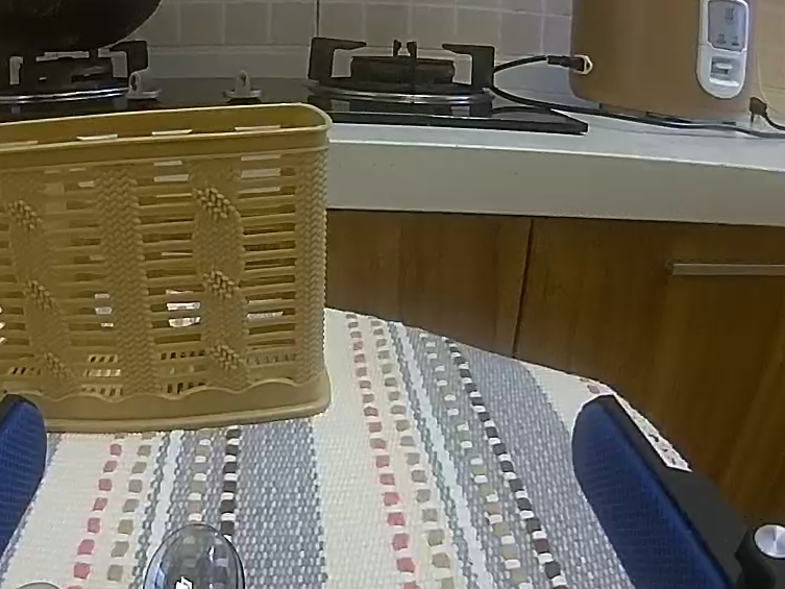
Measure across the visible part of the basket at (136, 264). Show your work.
Real span ~ 16.5 cm
Edge pixels: (127, 112), (145, 429)
Span in pixels = sqrt((145 - 127)**2 + (429 - 112)**2) = 318 px
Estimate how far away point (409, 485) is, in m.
0.267
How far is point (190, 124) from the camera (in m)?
0.333
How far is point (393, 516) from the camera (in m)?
0.248
